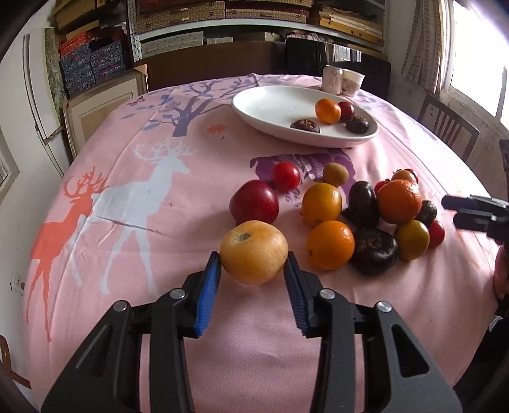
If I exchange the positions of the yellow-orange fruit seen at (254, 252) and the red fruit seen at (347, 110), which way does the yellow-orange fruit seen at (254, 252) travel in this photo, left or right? Right
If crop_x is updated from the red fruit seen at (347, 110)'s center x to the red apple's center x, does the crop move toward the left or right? Left
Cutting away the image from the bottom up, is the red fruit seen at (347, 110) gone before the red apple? No
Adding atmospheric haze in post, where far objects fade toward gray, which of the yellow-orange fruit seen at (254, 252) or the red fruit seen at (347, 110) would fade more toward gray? The red fruit
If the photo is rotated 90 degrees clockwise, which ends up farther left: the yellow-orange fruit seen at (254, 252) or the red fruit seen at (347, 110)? The yellow-orange fruit
